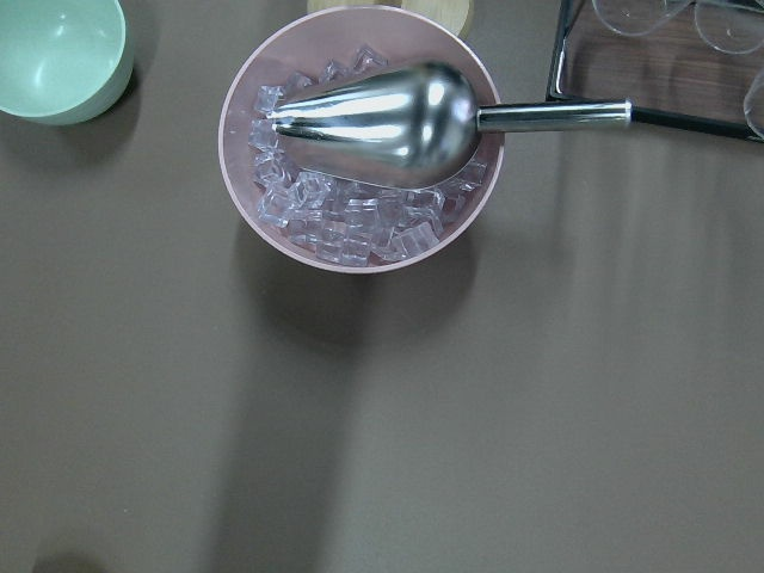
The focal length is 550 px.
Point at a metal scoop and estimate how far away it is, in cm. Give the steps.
Position in the image: (404, 125)
Endpoints: (437, 62), (463, 165)
Apparent size = √((463 − 437)² + (165 − 62)²) = 106 px
Real size ≈ 7.0 cm
Distance = focal length × real size ÷ apparent size = 550 × 7.0 ÷ 106 = 36.3 cm
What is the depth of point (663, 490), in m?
0.421
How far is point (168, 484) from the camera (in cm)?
43.2
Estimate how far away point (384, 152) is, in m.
0.371
